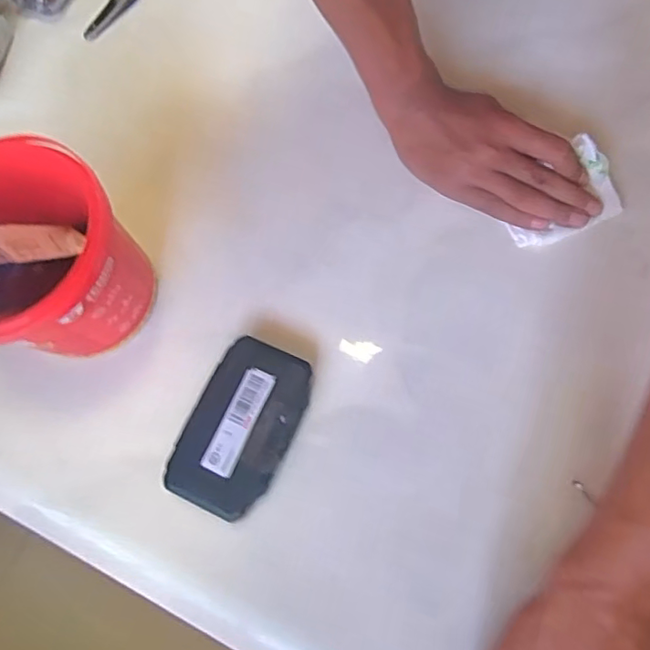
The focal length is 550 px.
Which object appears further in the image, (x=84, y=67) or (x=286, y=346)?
(x=84, y=67)

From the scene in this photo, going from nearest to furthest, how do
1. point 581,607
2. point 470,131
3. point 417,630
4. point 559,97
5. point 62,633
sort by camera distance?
point 581,607 → point 417,630 → point 470,131 → point 559,97 → point 62,633

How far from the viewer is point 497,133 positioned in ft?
1.367

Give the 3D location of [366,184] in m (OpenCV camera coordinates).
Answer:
(0.037, -0.122, 0.472)

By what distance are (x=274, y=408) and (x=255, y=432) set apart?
2.2 centimetres

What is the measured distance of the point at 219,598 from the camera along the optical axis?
1.293 ft

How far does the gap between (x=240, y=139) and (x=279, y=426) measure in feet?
0.862

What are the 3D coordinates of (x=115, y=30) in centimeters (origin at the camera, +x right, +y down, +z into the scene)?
(-20.7, -29.3, 54.7)

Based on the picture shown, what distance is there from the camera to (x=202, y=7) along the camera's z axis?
54.5 cm

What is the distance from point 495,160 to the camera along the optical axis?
0.421 meters

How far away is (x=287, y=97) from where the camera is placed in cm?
50.2

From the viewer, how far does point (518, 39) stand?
51.2 centimetres

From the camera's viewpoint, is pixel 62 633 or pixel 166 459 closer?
pixel 166 459

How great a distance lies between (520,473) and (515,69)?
1.218 feet

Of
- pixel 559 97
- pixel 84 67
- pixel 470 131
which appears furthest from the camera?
pixel 84 67

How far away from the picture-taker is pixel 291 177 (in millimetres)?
480

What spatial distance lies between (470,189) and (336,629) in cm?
33.8

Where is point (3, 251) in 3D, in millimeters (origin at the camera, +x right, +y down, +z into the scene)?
(-221, -52, 395)

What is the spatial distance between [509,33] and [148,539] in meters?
0.542

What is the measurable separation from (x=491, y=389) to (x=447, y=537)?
0.372 ft

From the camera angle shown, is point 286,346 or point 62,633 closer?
point 286,346

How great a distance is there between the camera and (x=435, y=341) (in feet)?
1.447

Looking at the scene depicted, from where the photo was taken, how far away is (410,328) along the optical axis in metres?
0.444
